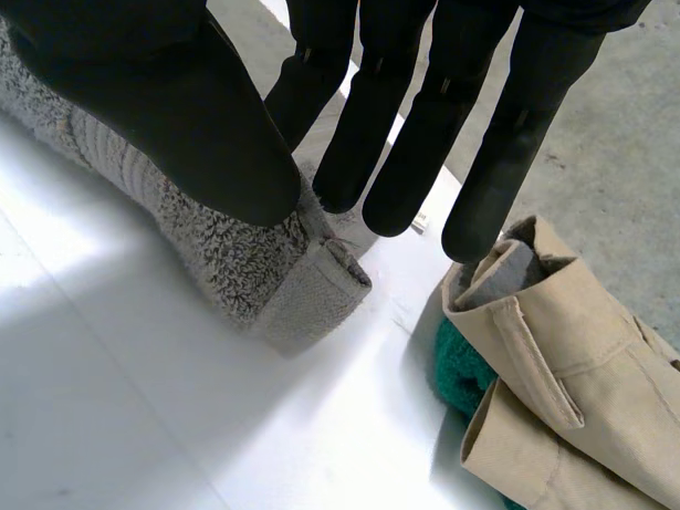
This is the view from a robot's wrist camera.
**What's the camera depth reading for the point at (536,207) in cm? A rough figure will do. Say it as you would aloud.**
Fifty-eight centimetres

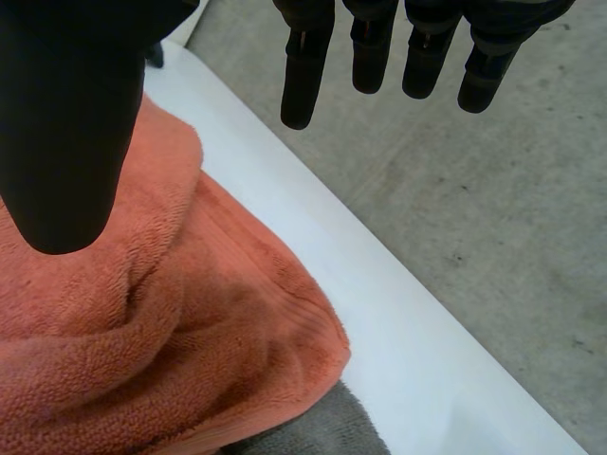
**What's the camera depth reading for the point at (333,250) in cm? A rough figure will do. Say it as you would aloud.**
Fifty-one centimetres

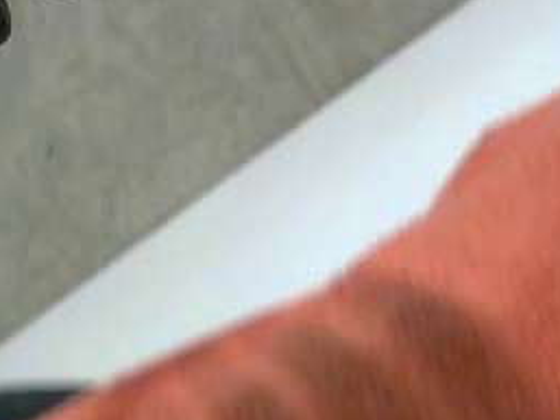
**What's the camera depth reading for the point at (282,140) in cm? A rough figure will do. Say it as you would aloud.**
Seventy-two centimetres

